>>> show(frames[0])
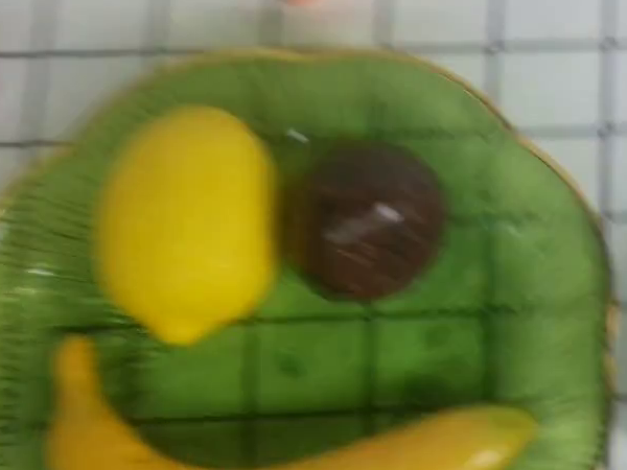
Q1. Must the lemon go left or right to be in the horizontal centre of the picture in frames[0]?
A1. right

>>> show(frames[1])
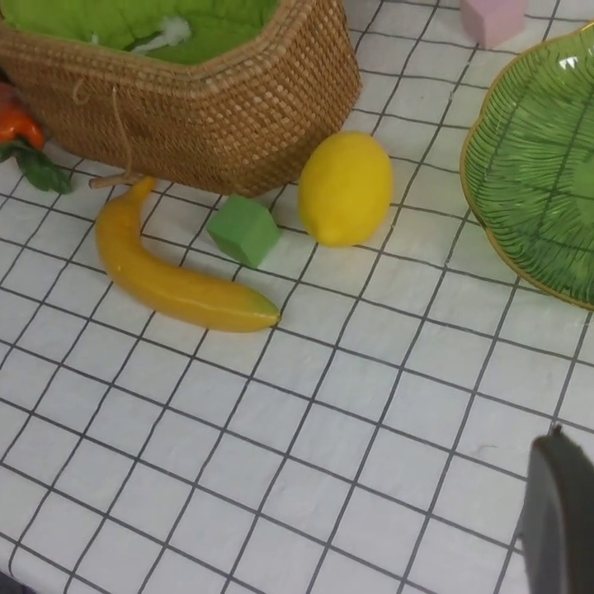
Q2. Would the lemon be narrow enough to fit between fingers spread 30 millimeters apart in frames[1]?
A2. no

